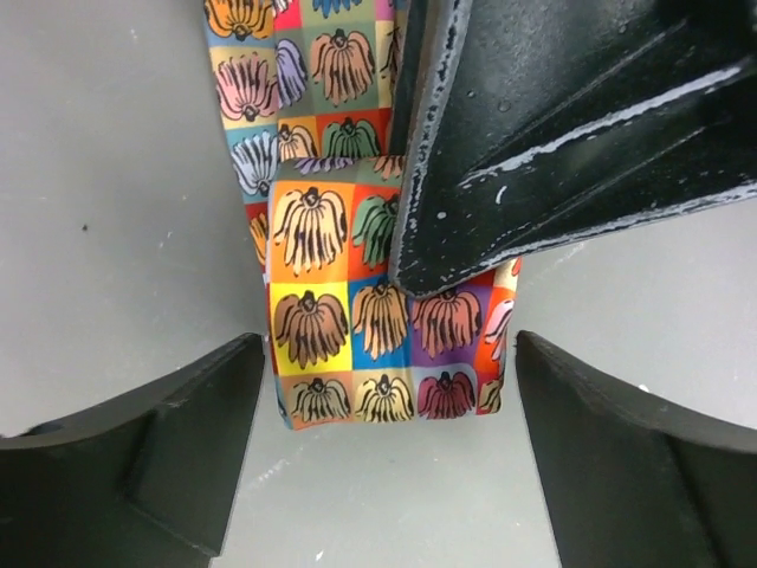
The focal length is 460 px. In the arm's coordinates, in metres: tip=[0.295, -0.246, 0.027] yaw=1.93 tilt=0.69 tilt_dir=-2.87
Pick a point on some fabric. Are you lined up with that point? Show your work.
Fabric: pixel (303, 68)
Where the gripper would land if lowered vertically: (387, 344)
Offset right in the picture ≈ -0.024 m
Offset up in the picture ≈ 0.083 m
Picture right, in the arm's axes = (cos(yaw), sin(yaw)) = (cos(1.93), sin(1.93)) = (-0.352, 0.936)
Picture up, in the arm's axes = (-sin(yaw), cos(yaw)) = (-0.936, -0.352)
Move = offset right · picture right + offset up · picture up = -0.024 · (-0.352, 0.936) + 0.083 · (-0.936, -0.352) = (-0.069, -0.052) m
New position = tip + move = (0.295, -0.246) + (-0.069, -0.052) = (0.226, -0.298) m
Length of the move = √((-0.069)² + (-0.052)²) = 0.086 m
Lined up (within 0.02 m)? 0.086 ≥ 0.02, so no
